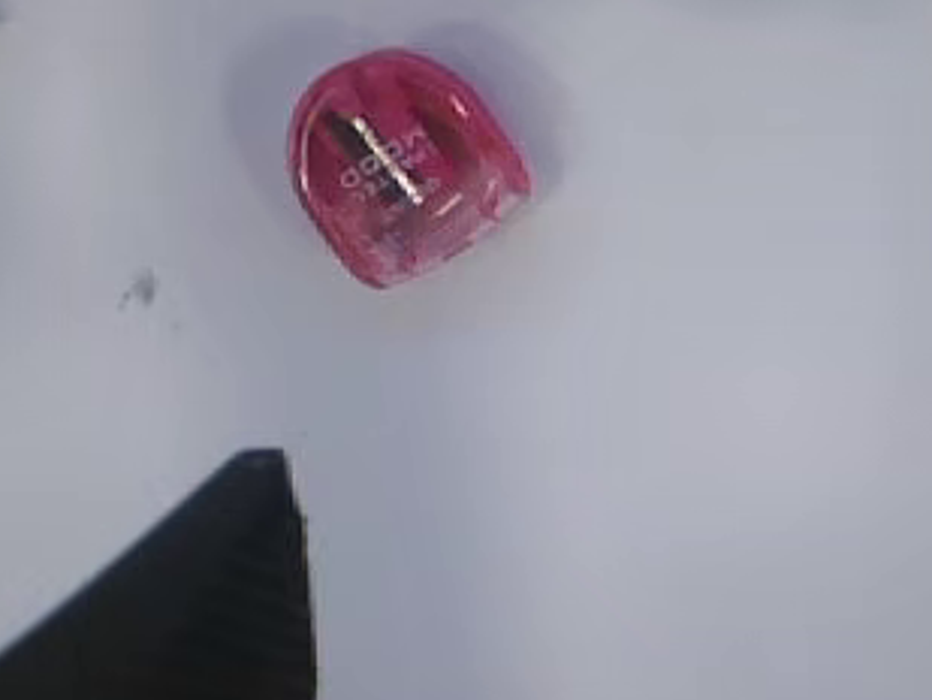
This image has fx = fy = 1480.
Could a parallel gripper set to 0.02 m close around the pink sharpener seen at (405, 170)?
no
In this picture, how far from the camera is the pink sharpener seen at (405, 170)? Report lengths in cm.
26.7 cm
